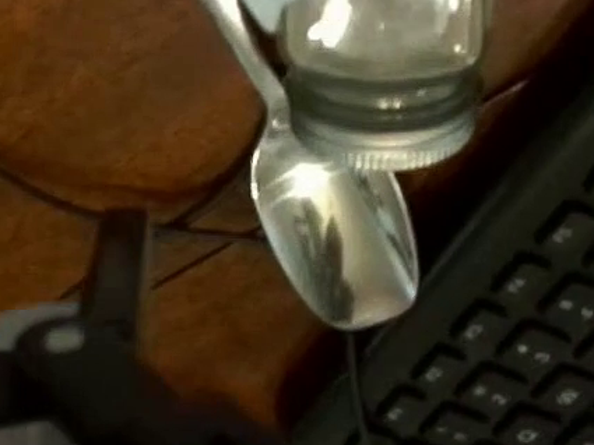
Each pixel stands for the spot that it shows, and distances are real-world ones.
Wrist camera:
[INFO] distance between pixel [0, 360] and pixel [475, 322]: 177 mm.
[INFO] pixel [475, 322] observed depth: 277 mm.
[INFO] farther from lens, pixel [561, 281] or pixel [0, 360]: Pixel [561, 281].
[INFO] pixel [70, 392] camera depth: 108 mm.
